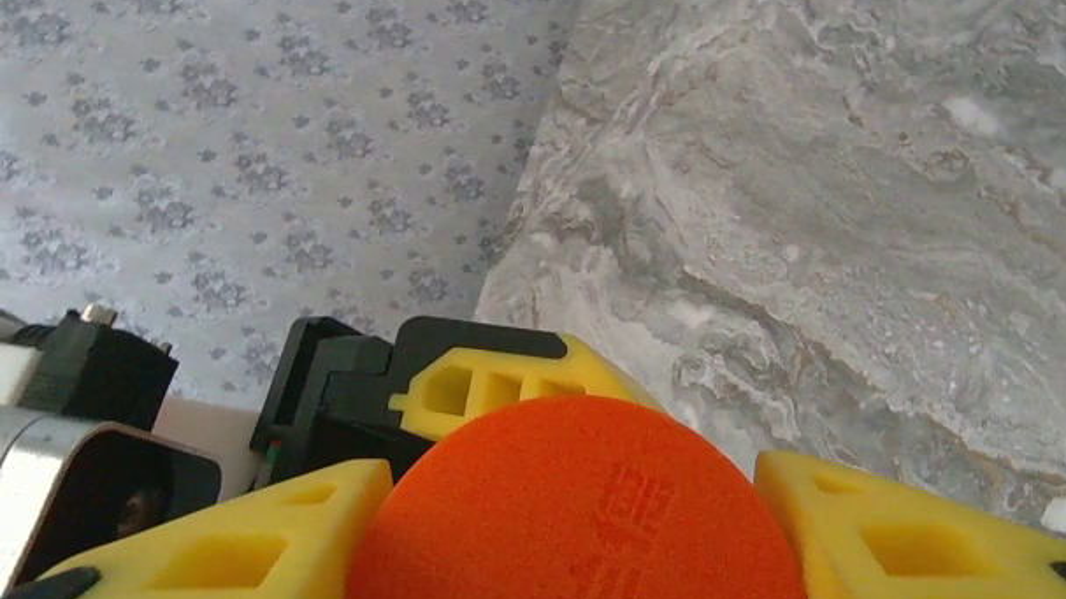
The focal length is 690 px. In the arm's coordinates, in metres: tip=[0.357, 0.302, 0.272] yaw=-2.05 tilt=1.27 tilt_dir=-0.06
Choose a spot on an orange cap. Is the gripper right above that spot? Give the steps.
Orange cap: at (568, 524)
Spot straight below the gripper: below the image
Error right in the image ≈ 0.013 m
Error up in the image ≈ -0.008 m (measured in the arm's xy plane; from this camera angle, the point appears above the landing spot)
Image right, in the arm's axes = (cos(yaw), sin(yaw)) = (cos(-2.05), sin(-2.05)) = (-0.461, -0.887)
Image up, in the arm's axes = (-sin(yaw), cos(yaw)) = (0.887, -0.461)
Move = error right * image right + error up * image up = 0.013 * (-0.461, -0.887) + (-0.008) * (0.887, -0.461) = (-0.013, -0.008) m
New position = tip + move = (0.357, 0.302) + (-0.013, -0.008) = (0.344, 0.294) m
Length of the move = sqrt((-0.013)^2 + (-0.008)^2) = 0.015 m
Lined up (within 0.02 m)? 0.015 < 0.02, so yes
